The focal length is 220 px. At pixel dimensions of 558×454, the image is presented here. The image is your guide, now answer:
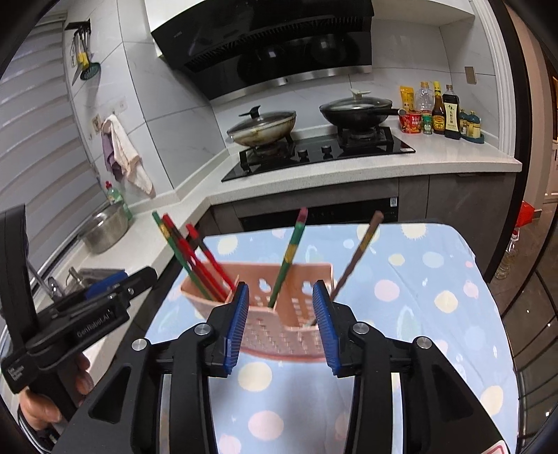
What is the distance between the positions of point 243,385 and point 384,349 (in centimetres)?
28.1

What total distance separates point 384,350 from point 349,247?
0.389 meters

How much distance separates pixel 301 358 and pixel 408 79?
1.317 metres

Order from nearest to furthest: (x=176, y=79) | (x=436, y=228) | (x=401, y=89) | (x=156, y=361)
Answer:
1. (x=156, y=361)
2. (x=436, y=228)
3. (x=176, y=79)
4. (x=401, y=89)

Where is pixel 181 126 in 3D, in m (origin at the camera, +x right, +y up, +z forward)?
(-0.445, 0.486, 0.813)

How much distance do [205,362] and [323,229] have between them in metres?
0.439

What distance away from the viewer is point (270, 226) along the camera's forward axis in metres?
0.812

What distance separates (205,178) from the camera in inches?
37.35

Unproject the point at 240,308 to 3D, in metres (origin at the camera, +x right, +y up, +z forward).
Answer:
(-0.019, -0.035, 0.097)

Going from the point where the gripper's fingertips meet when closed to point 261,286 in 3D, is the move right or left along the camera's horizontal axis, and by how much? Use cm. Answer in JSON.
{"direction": "left", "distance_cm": 2.6}

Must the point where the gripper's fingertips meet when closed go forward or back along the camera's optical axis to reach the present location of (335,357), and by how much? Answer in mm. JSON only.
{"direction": "back", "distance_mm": 61}

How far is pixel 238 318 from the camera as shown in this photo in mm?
89

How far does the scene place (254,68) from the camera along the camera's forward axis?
2.694ft

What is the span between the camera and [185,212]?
0.681m

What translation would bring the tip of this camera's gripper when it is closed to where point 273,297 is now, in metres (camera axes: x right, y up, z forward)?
(-0.009, -0.032, 0.101)

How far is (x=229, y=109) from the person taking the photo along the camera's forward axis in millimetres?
1073

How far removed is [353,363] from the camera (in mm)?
63

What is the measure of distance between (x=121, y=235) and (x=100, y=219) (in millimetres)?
182

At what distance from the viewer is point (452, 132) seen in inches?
26.80

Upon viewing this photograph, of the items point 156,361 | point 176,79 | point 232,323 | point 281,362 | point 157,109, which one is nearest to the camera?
point 156,361

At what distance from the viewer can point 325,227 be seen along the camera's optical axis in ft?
1.583

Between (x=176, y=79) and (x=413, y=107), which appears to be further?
(x=413, y=107)

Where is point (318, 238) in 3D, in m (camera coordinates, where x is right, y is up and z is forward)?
(0.084, -0.007, 0.474)

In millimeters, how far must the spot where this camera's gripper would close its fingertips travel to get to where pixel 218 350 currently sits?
65

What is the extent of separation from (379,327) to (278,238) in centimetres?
29.4

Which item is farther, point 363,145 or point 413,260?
point 363,145

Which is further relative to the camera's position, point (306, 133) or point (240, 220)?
point (306, 133)
